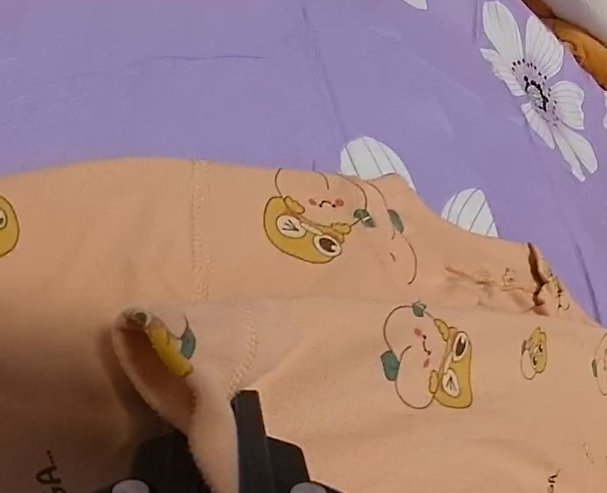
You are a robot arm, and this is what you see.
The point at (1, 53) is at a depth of 14 centimeters.
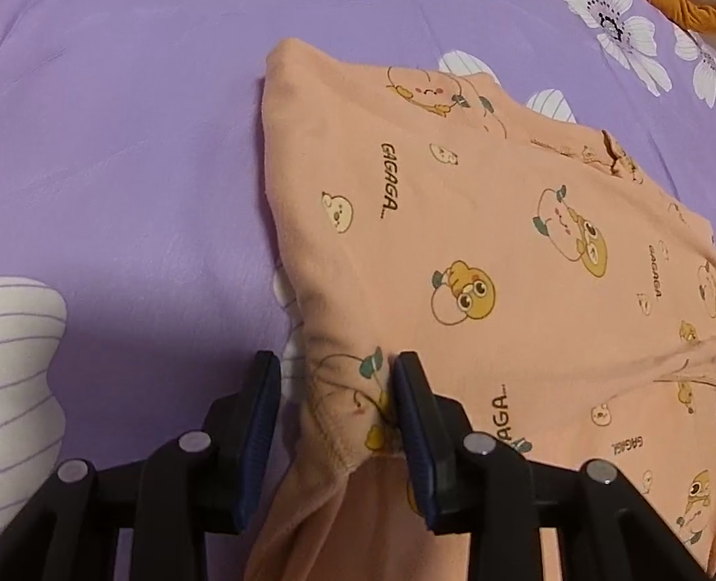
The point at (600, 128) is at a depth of 26 centimeters.
